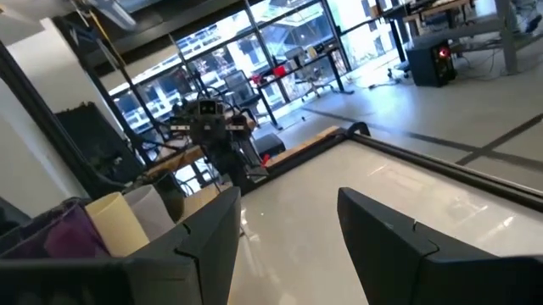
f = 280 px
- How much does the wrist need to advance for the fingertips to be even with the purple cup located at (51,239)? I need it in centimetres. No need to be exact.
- Approx. 8 centimetres.
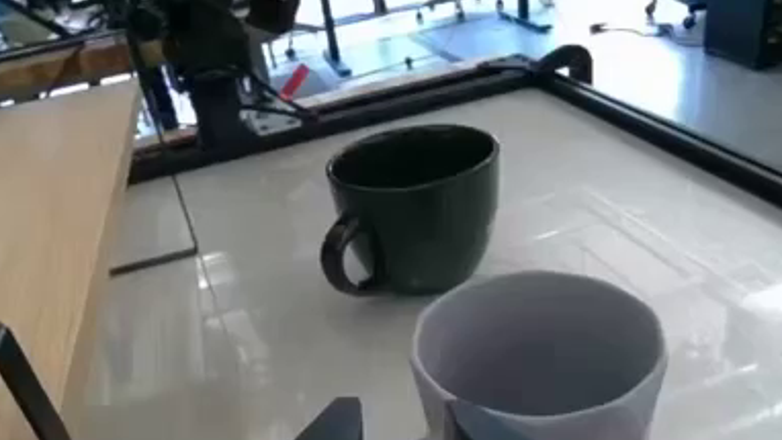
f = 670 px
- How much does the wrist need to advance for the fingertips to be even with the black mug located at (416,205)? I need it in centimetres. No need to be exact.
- Approx. 29 centimetres.
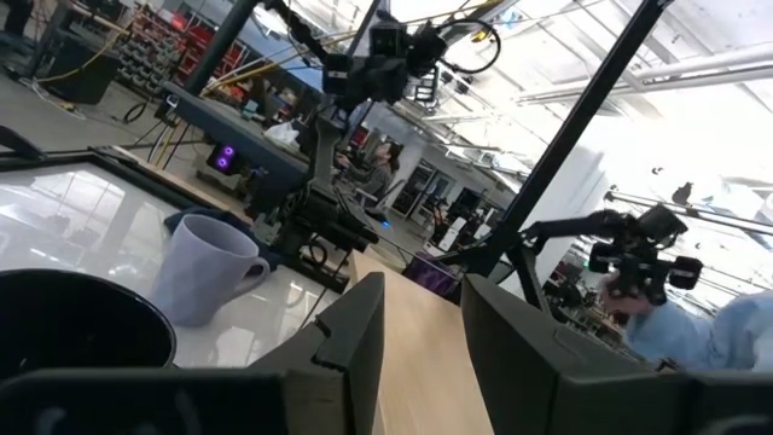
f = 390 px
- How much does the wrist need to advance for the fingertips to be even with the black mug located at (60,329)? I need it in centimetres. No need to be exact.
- Approx. 13 centimetres.
